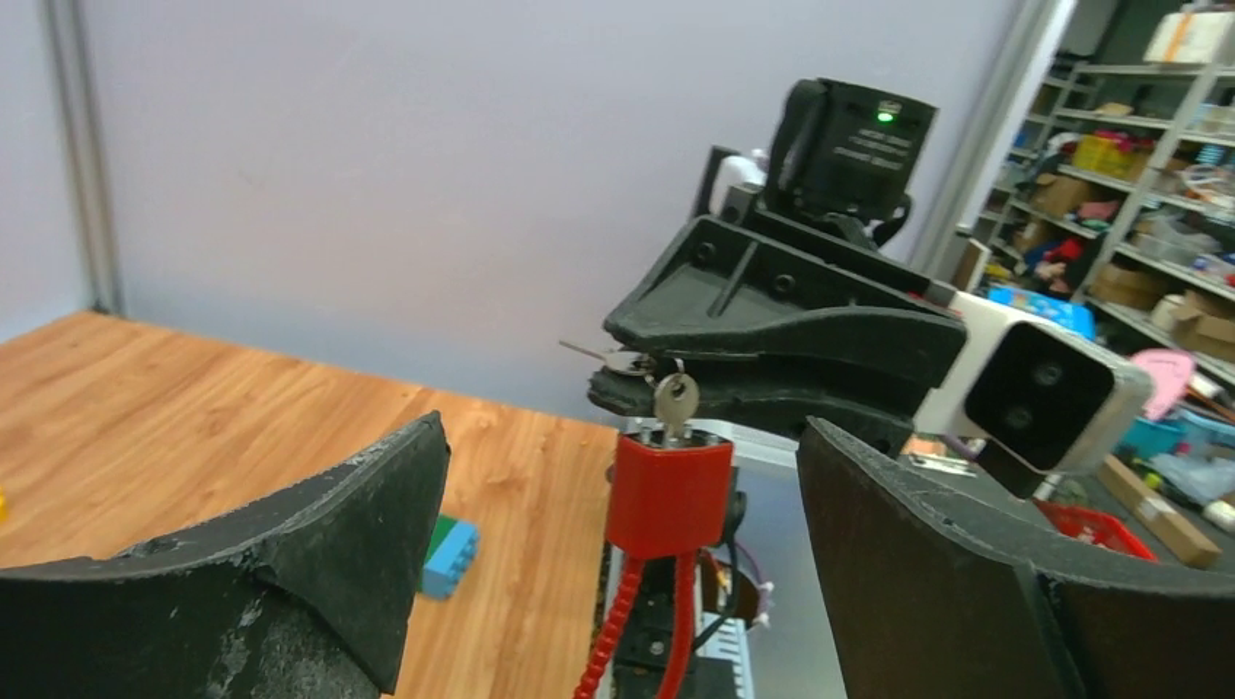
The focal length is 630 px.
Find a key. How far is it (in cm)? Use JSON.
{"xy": [675, 399], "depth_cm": 17.3}
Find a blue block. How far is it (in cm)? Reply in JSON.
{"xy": [447, 564], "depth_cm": 52.5}
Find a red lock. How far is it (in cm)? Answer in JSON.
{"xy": [670, 479], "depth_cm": 16.3}
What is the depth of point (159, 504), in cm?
55.1
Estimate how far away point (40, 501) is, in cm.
52.5
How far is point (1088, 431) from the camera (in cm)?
19.6
